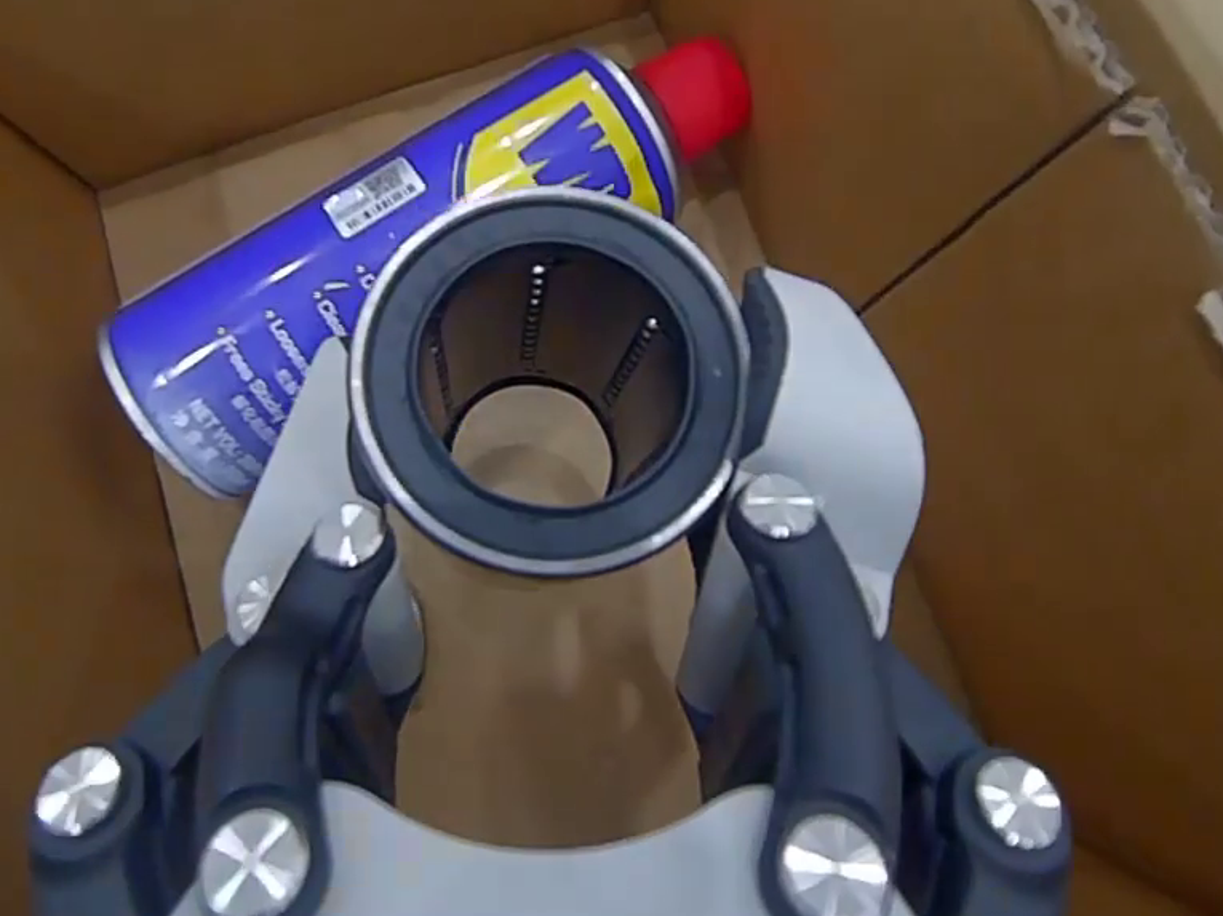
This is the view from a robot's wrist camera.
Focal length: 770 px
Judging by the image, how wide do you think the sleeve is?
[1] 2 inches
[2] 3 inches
[1] 2 inches
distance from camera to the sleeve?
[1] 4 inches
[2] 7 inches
[1] 4 inches
